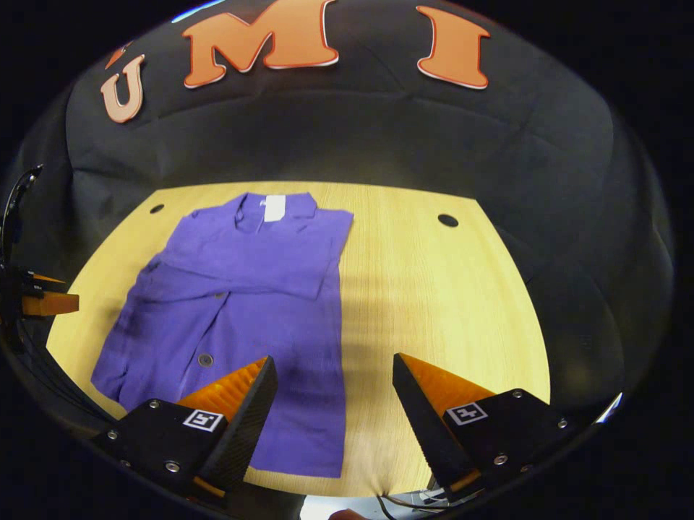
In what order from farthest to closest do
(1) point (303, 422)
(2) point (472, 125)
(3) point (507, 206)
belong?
(3) point (507, 206), (2) point (472, 125), (1) point (303, 422)

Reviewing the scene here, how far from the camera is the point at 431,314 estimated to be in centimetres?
32.6

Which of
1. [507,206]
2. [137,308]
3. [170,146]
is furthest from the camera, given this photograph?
[507,206]

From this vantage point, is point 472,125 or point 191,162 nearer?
point 472,125

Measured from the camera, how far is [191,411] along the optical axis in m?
0.059

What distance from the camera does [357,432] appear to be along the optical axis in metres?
0.193

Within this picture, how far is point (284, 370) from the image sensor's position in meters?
0.239

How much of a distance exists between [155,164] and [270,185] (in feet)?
1.404

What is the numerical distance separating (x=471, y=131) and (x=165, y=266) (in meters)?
0.726

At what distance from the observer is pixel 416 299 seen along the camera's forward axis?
34.7 cm

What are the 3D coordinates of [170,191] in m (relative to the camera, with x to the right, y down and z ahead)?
(-0.614, -0.288, 0.615)

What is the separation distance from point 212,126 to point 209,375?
1.992 feet

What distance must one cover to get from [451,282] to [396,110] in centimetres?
41.2

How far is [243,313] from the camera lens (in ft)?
0.958

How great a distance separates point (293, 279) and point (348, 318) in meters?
0.108

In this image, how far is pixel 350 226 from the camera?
472 mm

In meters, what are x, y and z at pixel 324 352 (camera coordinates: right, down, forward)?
(-0.026, 0.129, 0.267)

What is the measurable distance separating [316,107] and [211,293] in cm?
46.5

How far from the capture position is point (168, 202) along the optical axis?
560mm

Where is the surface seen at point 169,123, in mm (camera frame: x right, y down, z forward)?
(-459, -430, 373)

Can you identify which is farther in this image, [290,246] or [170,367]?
[290,246]

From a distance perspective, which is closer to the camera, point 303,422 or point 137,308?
point 303,422

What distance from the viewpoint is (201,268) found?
342 millimetres
